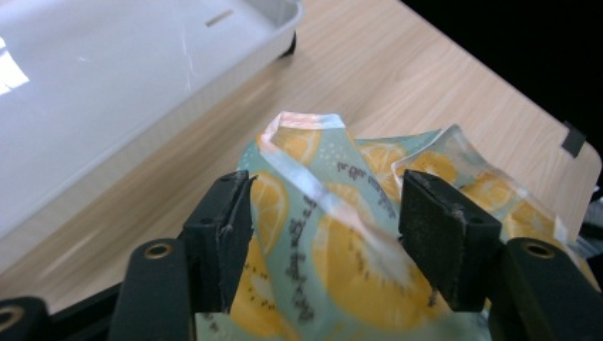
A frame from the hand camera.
Question: Depth-wise, the spot at column 489, row 128 or the spot at column 100, row 222: which comes first?
Answer: spot at column 100, row 222

Question: Distance of the spot at column 66, row 154 relative to the spot at column 120, row 94 (m)?
Answer: 0.061

Question: The spot at column 66, row 154 is how far from the camera (m)?
Answer: 0.215

Question: Estimate how far from the lens the spot at column 465, row 90 is. Measure in m.
Answer: 0.396

Question: So how far away from us is the spot at column 421, row 36 in this picture (m)?
Answer: 0.428

Question: Determine the distance from the spot at column 286, row 37 to the spot at column 489, row 128. Measure in m.
Answer: 0.269

